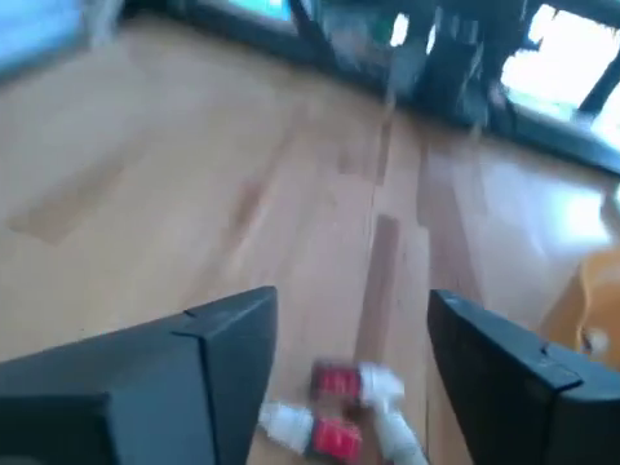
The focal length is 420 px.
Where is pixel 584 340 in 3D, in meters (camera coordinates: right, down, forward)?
(0.177, 0.070, 0.263)

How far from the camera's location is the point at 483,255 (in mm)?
333

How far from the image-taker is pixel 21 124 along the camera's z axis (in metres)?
0.309

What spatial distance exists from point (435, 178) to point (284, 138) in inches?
5.88

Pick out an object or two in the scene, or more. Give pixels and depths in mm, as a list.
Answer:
- loose bottles (344,386): 208 mm

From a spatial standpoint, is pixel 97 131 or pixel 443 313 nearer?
pixel 443 313

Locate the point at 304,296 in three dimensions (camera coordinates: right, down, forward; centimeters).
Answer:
(-0.3, 3.9, 25.8)

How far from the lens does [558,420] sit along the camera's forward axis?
5.7 cm

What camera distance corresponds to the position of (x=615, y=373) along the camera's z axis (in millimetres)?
62

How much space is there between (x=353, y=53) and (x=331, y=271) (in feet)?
1.039

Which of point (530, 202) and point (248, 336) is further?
point (530, 202)

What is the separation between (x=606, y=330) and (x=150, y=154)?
35.6 cm

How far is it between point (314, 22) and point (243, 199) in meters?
0.264

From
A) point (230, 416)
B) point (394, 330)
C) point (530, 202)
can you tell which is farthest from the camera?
point (530, 202)

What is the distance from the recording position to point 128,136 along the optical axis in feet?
1.084

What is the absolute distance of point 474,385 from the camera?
0.262 ft

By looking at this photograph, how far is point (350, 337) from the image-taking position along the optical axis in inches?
9.65

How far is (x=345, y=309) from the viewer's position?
0.851 ft
